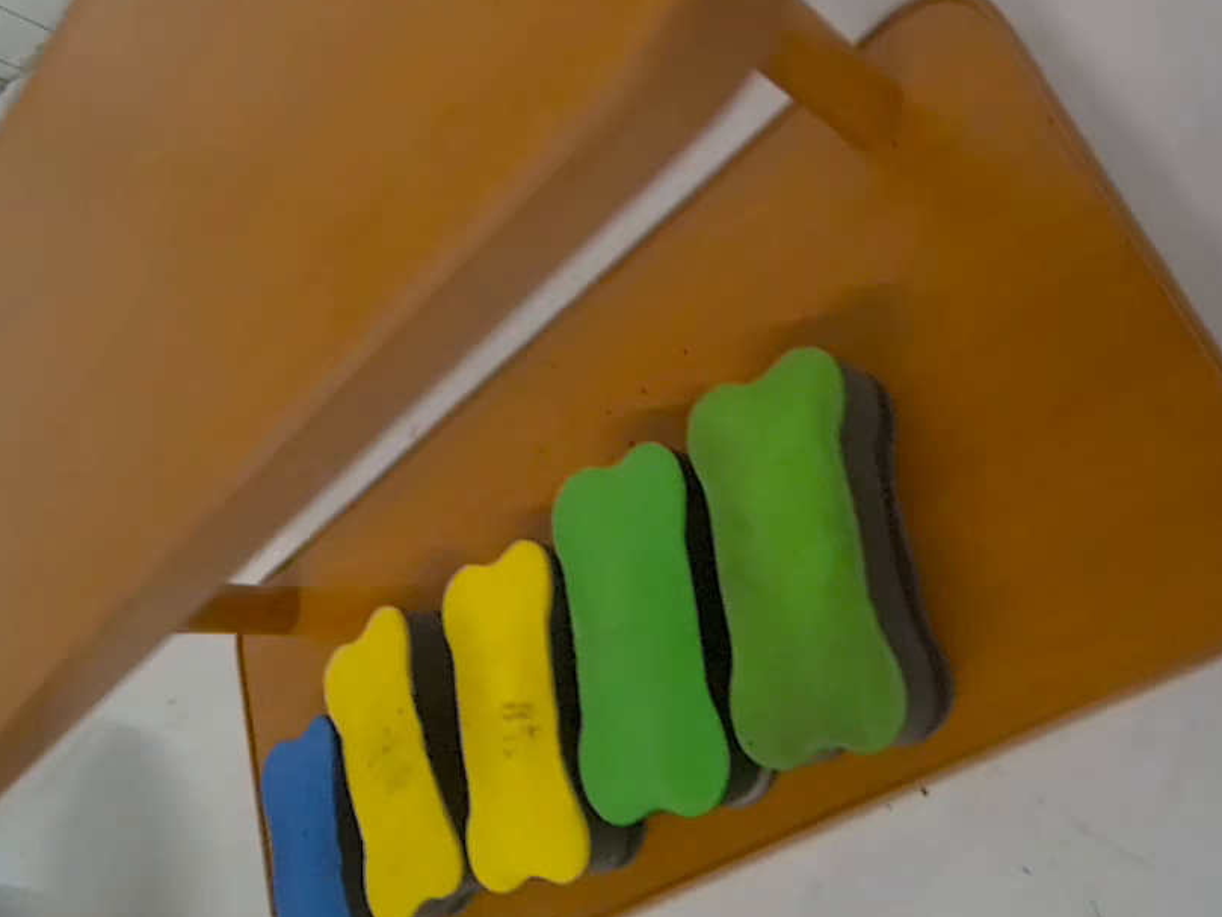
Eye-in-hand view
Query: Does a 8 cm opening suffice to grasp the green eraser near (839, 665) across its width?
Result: Yes
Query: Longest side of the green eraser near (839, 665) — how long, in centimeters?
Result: close to 6.9 cm
